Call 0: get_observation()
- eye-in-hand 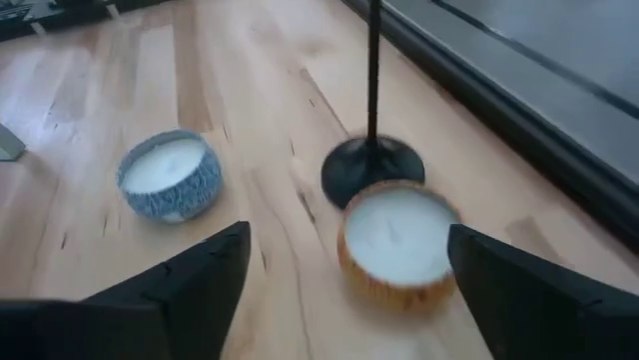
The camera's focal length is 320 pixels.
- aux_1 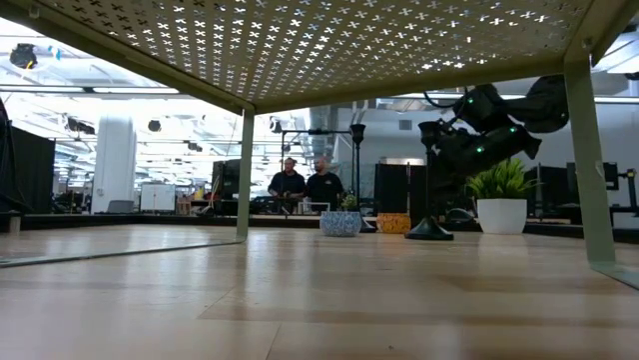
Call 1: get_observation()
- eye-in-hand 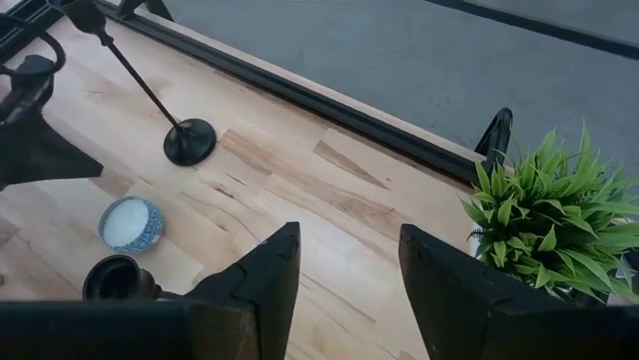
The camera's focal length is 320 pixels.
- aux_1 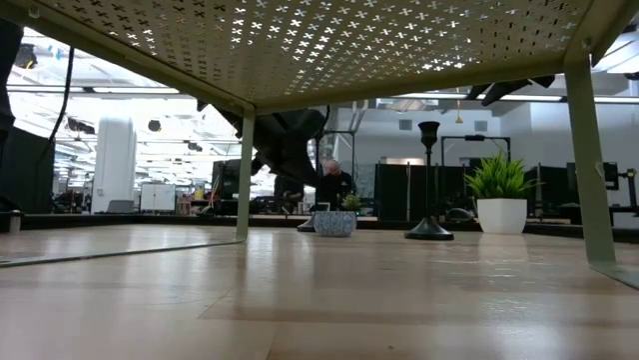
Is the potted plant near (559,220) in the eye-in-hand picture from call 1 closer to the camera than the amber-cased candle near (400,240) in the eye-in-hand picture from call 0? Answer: no
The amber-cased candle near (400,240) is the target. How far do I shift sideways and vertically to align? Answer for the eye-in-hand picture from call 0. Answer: 2.9 centimetres right and 2.7 centimetres down
